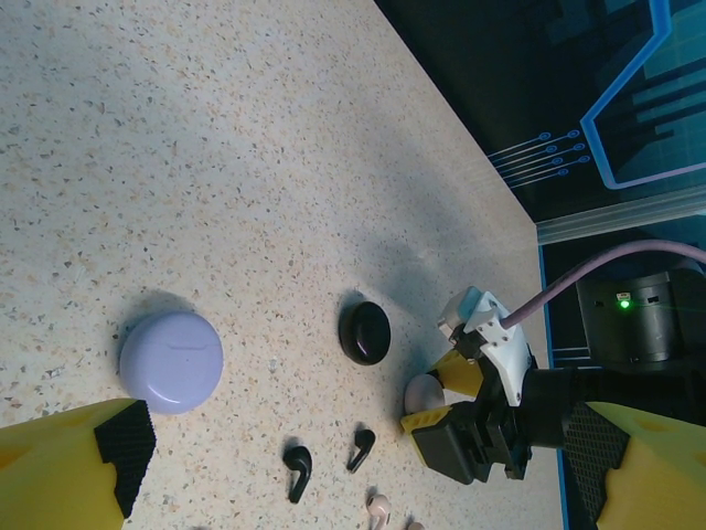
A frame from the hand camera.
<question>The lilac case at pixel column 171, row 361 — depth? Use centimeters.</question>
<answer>19.9 centimeters</answer>
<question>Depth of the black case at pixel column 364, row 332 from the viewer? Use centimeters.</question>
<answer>32.1 centimeters</answer>
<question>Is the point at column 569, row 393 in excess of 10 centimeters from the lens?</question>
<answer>yes</answer>
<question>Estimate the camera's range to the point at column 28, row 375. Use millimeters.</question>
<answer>170 millimeters</answer>
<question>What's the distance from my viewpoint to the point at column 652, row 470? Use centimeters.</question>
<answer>6.8 centimeters</answer>
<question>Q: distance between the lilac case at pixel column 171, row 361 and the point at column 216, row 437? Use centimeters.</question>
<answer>5.8 centimeters</answer>
